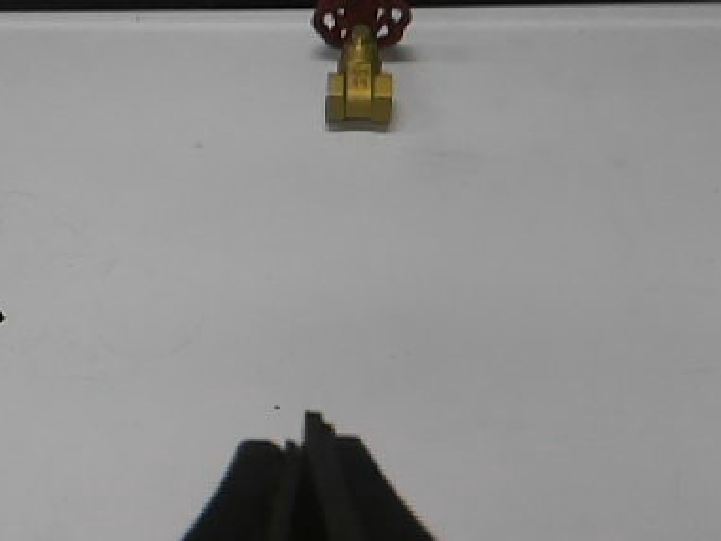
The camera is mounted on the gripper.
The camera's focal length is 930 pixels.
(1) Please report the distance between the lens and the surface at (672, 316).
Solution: 42.0cm.
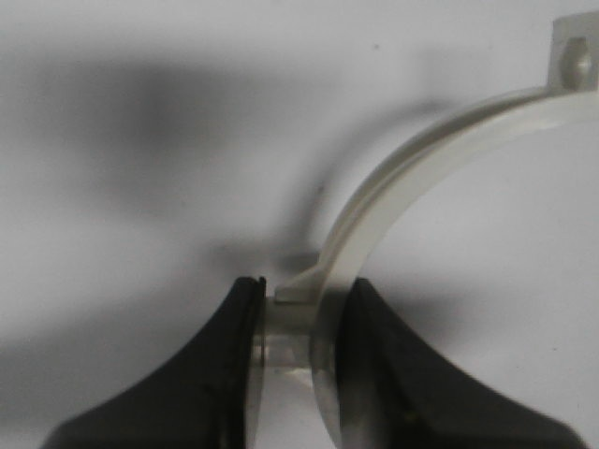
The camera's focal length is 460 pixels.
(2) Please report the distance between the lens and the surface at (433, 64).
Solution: 16.4cm.
